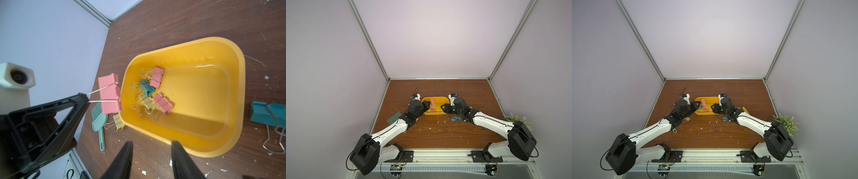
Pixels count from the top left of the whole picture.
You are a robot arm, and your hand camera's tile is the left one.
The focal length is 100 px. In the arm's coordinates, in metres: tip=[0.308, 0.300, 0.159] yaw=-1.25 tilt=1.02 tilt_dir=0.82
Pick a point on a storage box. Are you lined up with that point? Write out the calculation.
Storage box: at (241, 92)
Going straight down, the gripper lands at: (185, 141)
Offset right in the picture ≈ 0.085 m
Offset up in the picture ≈ 0.054 m
Picture right, in the arm's axes = (cos(yaw), sin(yaw)) = (cos(-1.25), sin(-1.25)) = (0.315, -0.949)
Picture up, in the arm's axes = (-sin(yaw), cos(yaw)) = (0.949, 0.315)
Move = offset right × picture right + offset up × picture up = 0.085 × (0.315, -0.949) + 0.054 × (0.949, 0.315) = (0.078, -0.064) m
Target = tip + move = (0.308, 0.300) + (0.078, -0.064) = (0.386, 0.236) m
Length of the move = √(0.078² + (-0.064)²) = 0.101 m
Lined up (within 0.02 m)? 0.101 ≥ 0.02, so no
